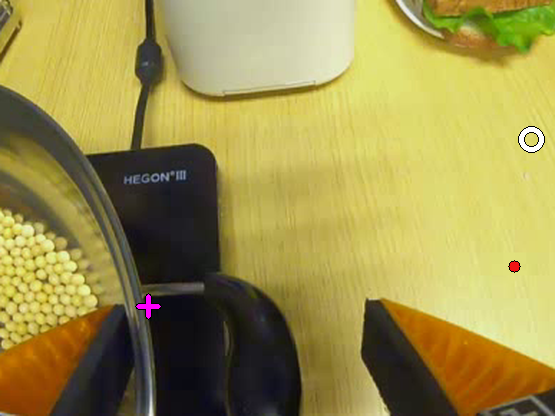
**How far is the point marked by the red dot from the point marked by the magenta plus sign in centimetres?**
About 19.8 centimeters apart.

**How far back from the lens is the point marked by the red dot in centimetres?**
Around 24.2 centimeters.

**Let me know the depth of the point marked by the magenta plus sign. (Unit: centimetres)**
Its depth is about 21.0 centimeters.

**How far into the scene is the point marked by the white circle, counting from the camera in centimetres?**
It's 27.2 centimeters away.

